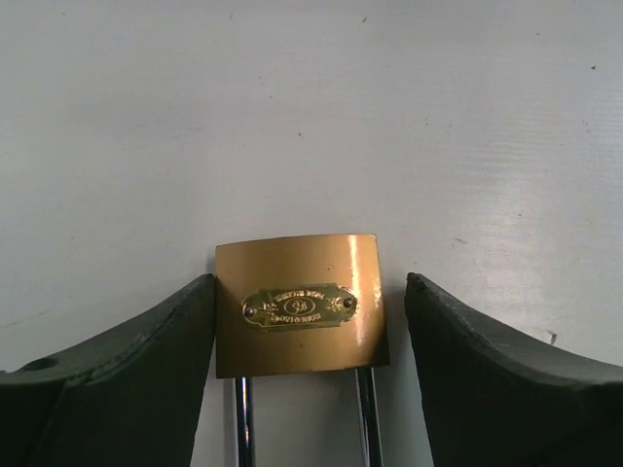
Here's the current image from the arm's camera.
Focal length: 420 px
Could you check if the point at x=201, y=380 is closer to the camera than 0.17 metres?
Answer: yes
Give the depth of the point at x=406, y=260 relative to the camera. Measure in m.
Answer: about 0.156 metres
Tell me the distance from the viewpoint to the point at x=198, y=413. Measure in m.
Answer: about 0.125 metres
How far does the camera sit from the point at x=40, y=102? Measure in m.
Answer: about 0.182 metres
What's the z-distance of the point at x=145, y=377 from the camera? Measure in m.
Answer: about 0.087 metres
